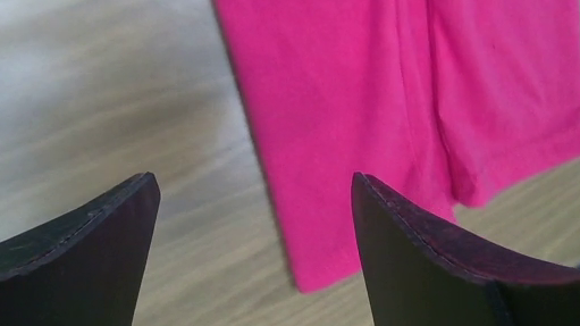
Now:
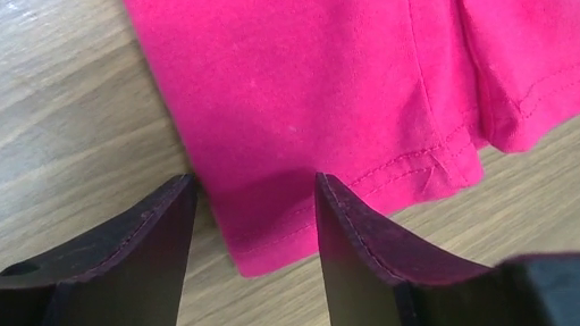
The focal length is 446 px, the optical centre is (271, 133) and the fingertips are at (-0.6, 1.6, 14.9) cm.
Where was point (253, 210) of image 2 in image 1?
[311, 244]
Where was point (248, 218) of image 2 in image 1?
[307, 250]
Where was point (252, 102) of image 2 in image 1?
[316, 173]
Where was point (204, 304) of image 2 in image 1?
[272, 316]
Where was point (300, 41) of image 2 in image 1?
[344, 137]
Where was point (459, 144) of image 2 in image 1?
[440, 203]
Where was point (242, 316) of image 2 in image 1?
out of view
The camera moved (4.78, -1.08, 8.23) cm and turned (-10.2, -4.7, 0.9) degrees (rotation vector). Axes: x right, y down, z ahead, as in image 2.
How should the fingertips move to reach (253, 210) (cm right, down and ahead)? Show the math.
In image 1: (311, 244)
Lens distortion: small
Corrected for the turn = (311, 244) rotated by (10.2, 4.7, -0.9) degrees = (348, 162)
Parallax in x = 348 - 253 = 95 px
Pixels from centre = 348 - 271 = 77 px
Depth = (focal length * move right - pixels from centre * move ahead) / parallax = (446 * 4.78 - 77 * 8.23) / 95 = (2131.88 - 633.71) / 95 = 1498.17 / 95 = 15.8 cm
Right of the camera = (x - centre x) * depth / focal length = (253 - 271) * 15.8 / 446 = -0.6 cm
Down from the camera = (y - centre y) * depth / focal length = (210 - 133) * 15.8 / 446 = 2.7 cm
From the fingertips = (right, down, depth) - fingertips = (-0.6, 2.7, 15.8) - (-0.6, 1.6, 14.9) = (0.0, 1.1, 0.9) cm
Between the fingers? maybe
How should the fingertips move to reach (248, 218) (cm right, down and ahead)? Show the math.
In image 1: (307, 250)
Lens distortion: small
Corrected for the turn = (307, 250) rotated by (10.2, 4.7, -0.9) degrees = (344, 168)
Parallax in x = 344 - 248 = 96 px
Pixels from centre = 344 - 271 = 73 px
Depth = (focal length * move right - pixels from centre * move ahead) / parallax = (446 * 4.78 - 73 * 8.23) / 96 = (2131.88 - 600.79) / 96 = 1531.09 / 96 = 15.9 cm
Right of the camera = (x - centre x) * depth / focal length = (248 - 271) * 15.9 / 446 = -0.8 cm
Down from the camera = (y - centre y) * depth / focal length = (218 - 133) * 15.9 / 446 = 3.0 cm
From the fingertips = (right, down, depth) - fingertips = (-0.8, 3.0, 15.9) - (-0.6, 1.6, 14.9) = (-0.2, 1.4, 1.0) cm
Between the fingers? maybe
